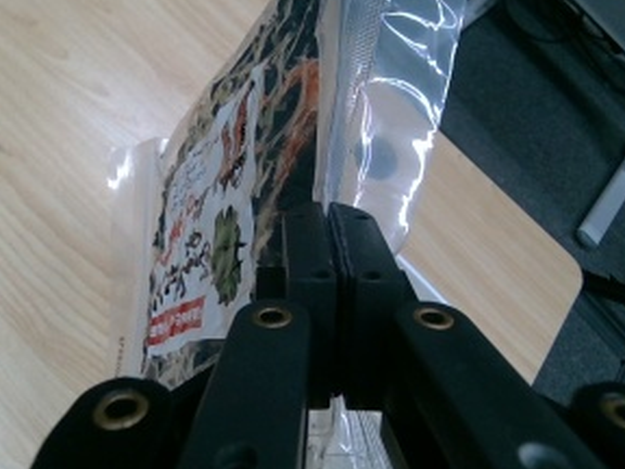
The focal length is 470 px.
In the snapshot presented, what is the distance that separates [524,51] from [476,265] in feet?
4.64

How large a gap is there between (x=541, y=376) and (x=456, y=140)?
66.5 centimetres

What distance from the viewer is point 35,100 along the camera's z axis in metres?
0.37

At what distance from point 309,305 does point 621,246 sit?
1668 mm

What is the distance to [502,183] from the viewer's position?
1.38 metres

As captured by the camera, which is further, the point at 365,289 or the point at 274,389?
the point at 365,289

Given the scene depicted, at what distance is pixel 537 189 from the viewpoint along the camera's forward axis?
1419mm

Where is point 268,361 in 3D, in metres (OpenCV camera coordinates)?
(-0.006, 0.017, 0.064)

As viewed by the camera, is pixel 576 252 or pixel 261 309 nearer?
pixel 261 309

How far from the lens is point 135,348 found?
34.0cm

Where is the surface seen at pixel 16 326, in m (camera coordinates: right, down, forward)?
(-0.208, 0.065, 0.318)

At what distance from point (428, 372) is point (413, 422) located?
0.01 m

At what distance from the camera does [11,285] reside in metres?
0.33

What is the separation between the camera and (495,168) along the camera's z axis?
1390mm

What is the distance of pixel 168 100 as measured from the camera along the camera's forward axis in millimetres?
414

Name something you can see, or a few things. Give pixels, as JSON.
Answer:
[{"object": "bag", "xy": [231, 196]}]

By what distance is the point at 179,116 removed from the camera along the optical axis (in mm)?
413

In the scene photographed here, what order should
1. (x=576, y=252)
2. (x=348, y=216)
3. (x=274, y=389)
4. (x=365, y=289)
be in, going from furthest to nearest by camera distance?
(x=576, y=252) > (x=348, y=216) > (x=365, y=289) > (x=274, y=389)
